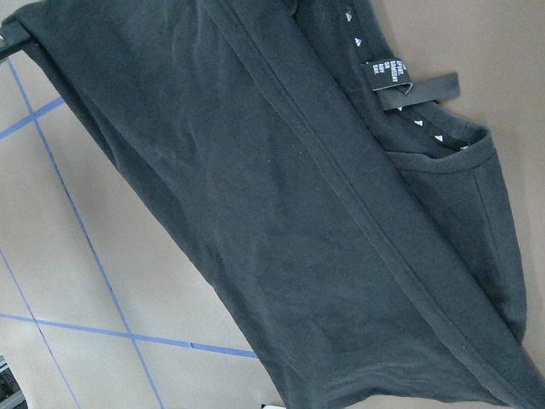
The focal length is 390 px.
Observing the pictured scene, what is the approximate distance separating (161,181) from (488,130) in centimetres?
33.2

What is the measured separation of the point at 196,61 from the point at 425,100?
20.7 cm

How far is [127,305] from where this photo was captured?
660 millimetres

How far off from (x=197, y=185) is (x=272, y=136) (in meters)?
0.117

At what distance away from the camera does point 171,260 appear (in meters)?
0.548

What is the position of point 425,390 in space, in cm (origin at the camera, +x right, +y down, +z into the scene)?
(14.7, 18.1, 38.0)

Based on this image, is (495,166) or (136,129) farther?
(136,129)

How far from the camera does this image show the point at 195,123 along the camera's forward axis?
15.38 inches

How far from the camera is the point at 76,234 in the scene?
2.189ft

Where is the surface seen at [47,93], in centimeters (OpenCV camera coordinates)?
(-32.3, -15.7, 56.1)

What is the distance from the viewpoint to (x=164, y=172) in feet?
1.444

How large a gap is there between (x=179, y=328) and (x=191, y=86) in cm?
37.9

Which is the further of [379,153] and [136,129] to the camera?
[136,129]

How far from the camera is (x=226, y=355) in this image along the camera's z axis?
0.556 metres

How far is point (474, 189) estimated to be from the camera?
291 mm

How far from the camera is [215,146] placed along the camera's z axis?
0.388m

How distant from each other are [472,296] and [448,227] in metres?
0.057

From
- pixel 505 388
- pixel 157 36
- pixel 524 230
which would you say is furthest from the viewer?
pixel 157 36

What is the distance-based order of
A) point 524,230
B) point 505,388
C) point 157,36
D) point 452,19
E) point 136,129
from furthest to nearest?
point 136,129, point 157,36, point 505,388, point 524,230, point 452,19

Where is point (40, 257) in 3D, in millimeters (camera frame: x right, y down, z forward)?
(-462, 108, 780)

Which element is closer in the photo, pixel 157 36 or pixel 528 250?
pixel 528 250

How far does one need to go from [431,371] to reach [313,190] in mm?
197

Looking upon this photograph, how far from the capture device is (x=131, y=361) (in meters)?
0.728
